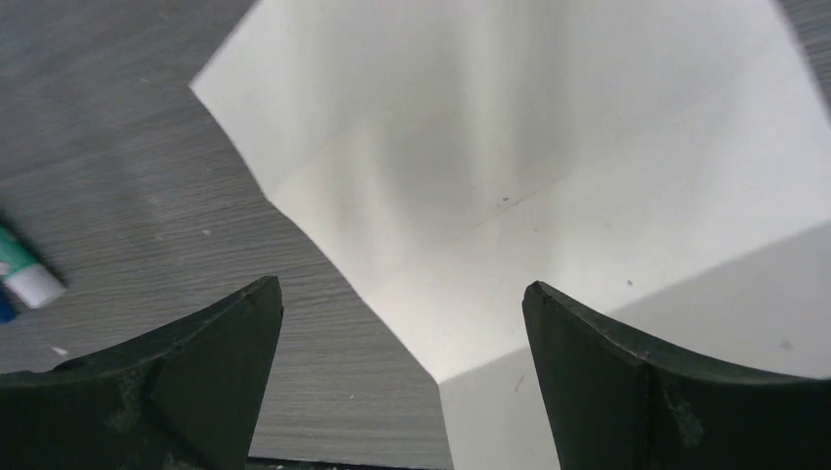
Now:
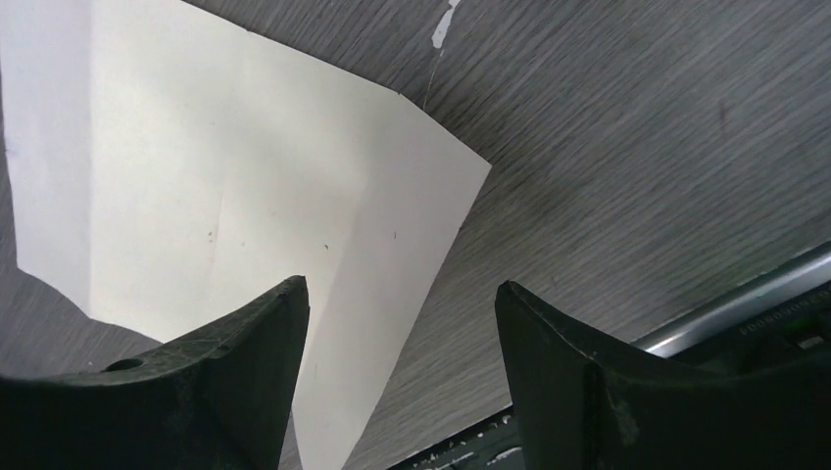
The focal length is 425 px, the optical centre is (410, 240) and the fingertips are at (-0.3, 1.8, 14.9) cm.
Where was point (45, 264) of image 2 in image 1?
[236, 100]
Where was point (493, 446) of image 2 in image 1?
out of view
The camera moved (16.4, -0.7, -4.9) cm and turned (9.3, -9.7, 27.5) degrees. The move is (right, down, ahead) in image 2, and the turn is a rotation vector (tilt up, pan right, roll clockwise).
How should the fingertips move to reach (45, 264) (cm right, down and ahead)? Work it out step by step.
In image 1: (236, 100)
Lens distortion: small
Corrected for the turn = (236, 100) rotated by (-9.3, 9.7, -27.5) degrees = (291, 248)
Parallax in x = 291 - 45 = 246 px
Pixels from centre = 291 - 410 = -119 px
Depth = (focal length × move right - pixels from centre × move ahead) / parallax = (425 × 16.4 - (-119) × (-4.9)) / 246 = (6970 - 583.1) / 246 = 6386.9 / 246 = 26.0 cm
Right of the camera ≈ -22.7 cm
Down from the camera ≈ 1.5 cm
From the fingertips = (right, down, depth) - fingertips = (-22.7, 1.5, 26.0) - (-0.3, 1.8, 14.9) = (-22.4, -0.3, 11.1) cm
If I closed now, would that point be between the fingertips? no
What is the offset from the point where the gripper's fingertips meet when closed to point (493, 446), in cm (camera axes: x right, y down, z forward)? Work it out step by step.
In image 1: out of view, so can't triangulate
Estimated depth ≈ 22.5 cm
Right of the camera = (x - centre x) × depth / focal length = (493 - 410) × 22.5 / 425 = 4.4 cm
Down from the camera = (y - centre y) × depth / focal length = (446 - 240) × 22.5 / 425 = 10.9 cm
From the fingertips = (right, down, depth) - fingertips = (4.4, 10.9, 22.5) - (-0.3, 1.8, 14.9) = (4.7, 9.1, 7.6) cm
If I closed now, would that point be between the fingertips? no
